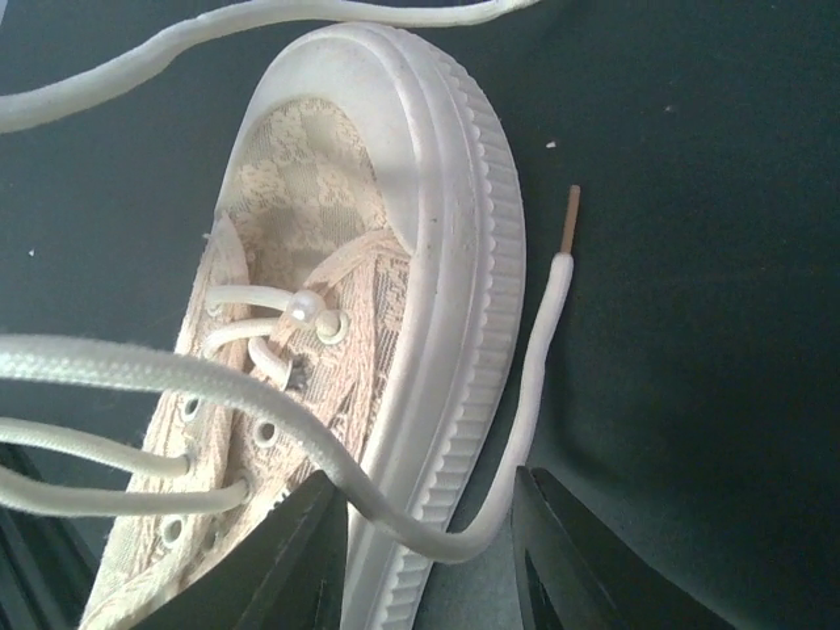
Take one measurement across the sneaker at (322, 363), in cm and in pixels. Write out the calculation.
Actual size ≈ 16.5 cm
Opposite edges: (88, 603), (513, 169)
Size in pixels = sqrt((513 - 88)^2 + (603 - 169)^2) = 607 px
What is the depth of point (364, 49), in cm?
13.2
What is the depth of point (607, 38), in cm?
14.8
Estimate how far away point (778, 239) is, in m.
0.117
